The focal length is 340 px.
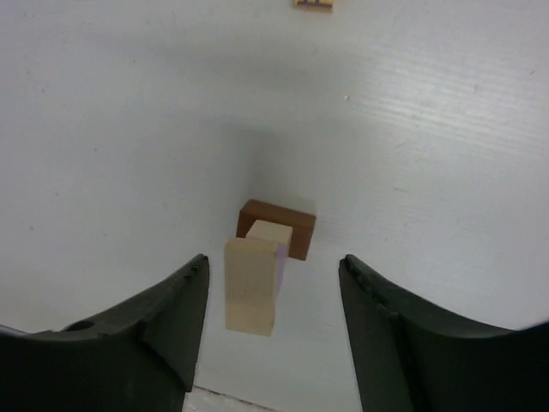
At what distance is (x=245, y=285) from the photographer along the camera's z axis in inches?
7.82

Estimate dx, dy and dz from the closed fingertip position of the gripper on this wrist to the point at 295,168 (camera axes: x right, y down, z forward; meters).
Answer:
(0.016, -0.056, 0.127)

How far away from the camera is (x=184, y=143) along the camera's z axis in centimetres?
28.6

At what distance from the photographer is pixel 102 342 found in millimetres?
59

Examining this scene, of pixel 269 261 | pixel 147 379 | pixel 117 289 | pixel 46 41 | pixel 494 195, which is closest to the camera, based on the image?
pixel 147 379

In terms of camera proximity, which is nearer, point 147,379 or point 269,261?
point 147,379

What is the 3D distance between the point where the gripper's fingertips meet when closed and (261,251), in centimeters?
4.3

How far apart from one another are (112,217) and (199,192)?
0.10 metres

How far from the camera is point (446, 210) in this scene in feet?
0.86

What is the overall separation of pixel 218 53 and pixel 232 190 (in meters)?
0.11

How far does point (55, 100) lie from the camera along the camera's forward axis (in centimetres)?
29.5

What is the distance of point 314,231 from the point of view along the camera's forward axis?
0.29m

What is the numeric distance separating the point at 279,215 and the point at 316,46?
0.13 metres

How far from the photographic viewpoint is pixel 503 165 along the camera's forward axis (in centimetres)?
24.5

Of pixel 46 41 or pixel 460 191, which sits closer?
pixel 460 191

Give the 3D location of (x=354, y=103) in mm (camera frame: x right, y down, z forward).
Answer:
(57, -78, 251)

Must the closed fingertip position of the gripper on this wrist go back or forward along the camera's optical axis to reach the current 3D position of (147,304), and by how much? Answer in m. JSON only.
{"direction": "back", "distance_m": 0.058}

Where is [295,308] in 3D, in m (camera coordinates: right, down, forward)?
(0.016, 0.095, 0.319)

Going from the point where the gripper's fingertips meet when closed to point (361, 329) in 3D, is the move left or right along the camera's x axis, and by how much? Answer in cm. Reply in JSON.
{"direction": "right", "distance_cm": 3.0}

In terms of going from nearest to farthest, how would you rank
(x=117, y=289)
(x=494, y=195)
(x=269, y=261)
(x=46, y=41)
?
(x=269, y=261) → (x=494, y=195) → (x=46, y=41) → (x=117, y=289)

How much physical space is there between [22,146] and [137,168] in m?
0.12

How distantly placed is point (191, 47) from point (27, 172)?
21.0 cm

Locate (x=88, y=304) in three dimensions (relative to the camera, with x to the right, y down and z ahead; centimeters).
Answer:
(-21.0, 10.6, 36.9)

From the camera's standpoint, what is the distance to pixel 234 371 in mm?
360

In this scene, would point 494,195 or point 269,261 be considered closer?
point 269,261

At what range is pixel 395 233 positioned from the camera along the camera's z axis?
0.910ft
